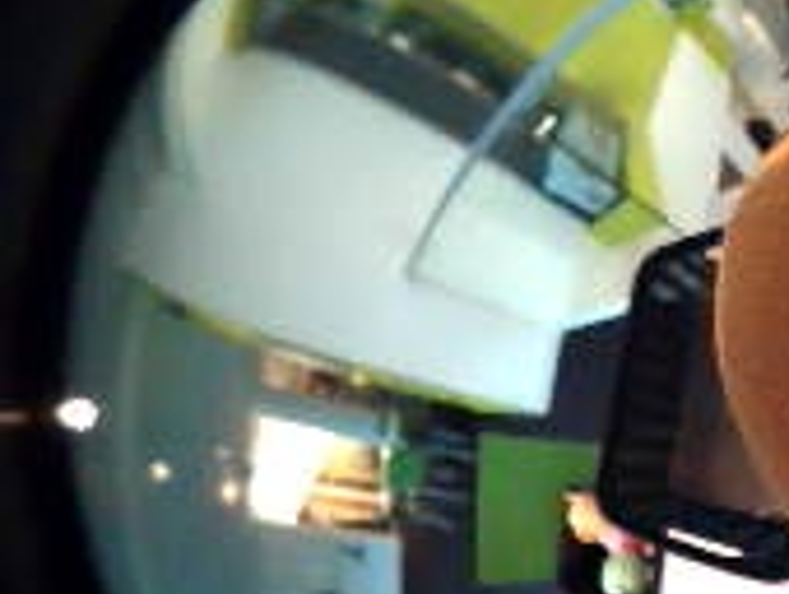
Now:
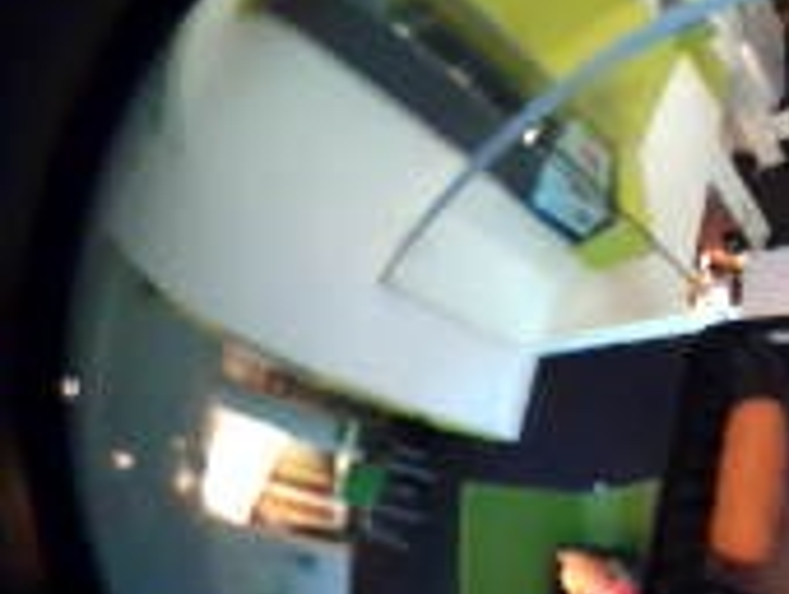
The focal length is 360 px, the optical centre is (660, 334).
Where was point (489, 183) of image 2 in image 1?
[496, 169]
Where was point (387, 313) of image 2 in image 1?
[412, 304]
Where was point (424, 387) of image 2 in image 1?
[455, 370]
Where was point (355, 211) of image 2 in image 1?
[377, 212]
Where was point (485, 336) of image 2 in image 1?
[509, 317]
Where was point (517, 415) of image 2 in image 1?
[546, 388]
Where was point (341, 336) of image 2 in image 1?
[374, 327]
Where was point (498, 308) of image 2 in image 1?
[520, 290]
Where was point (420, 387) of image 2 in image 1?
[451, 370]
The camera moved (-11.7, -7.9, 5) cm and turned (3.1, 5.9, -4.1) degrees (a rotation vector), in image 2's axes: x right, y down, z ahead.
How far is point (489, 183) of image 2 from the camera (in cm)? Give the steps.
Match in image 1: (496, 169)
Lens distortion: too large to triangulate
Estimated depth ≈ 198.2 cm
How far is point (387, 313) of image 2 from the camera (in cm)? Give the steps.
Match in image 1: (412, 304)
Lens distortion: too large to triangulate
Estimated depth ≈ 151.2 cm
